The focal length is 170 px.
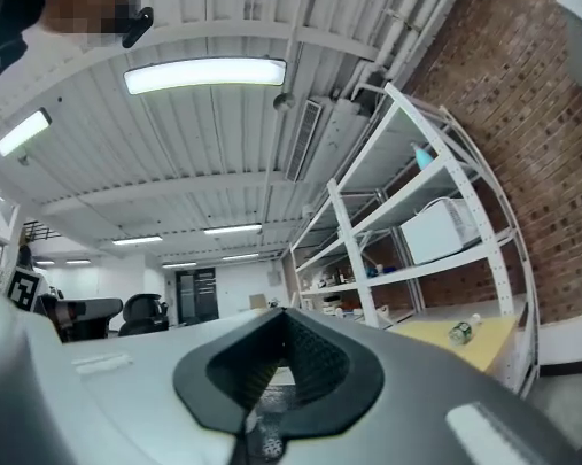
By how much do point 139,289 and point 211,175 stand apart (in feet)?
14.186

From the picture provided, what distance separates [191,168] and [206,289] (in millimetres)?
5143

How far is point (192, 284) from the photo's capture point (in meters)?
5.860

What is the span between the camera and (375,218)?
1088mm

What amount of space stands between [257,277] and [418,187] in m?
6.316

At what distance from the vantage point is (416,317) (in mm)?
1203

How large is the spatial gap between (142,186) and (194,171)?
2.795 feet

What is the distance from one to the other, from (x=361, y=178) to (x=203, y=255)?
5.576 metres

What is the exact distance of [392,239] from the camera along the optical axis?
5.571ft

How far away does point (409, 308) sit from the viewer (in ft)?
4.994

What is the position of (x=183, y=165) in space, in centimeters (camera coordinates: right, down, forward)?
(-150.5, -91.4, 205.6)

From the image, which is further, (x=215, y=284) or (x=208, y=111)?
(x=215, y=284)

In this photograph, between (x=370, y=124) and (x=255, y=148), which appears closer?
(x=370, y=124)

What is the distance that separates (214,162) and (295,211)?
242.0 cm

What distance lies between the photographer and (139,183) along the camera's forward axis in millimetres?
2064

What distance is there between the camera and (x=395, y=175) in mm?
1461

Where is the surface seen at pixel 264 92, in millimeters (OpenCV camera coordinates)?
(-258, -1391, 1400)

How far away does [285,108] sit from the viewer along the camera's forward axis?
1259mm

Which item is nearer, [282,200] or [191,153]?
[191,153]

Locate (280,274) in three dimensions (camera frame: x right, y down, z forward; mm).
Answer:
(-393, 1646, 6584)

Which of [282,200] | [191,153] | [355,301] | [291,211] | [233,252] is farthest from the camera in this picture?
[233,252]

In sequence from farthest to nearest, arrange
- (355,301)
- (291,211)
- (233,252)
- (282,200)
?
(233,252) > (291,211) > (282,200) > (355,301)

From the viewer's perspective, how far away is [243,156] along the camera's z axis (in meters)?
2.189
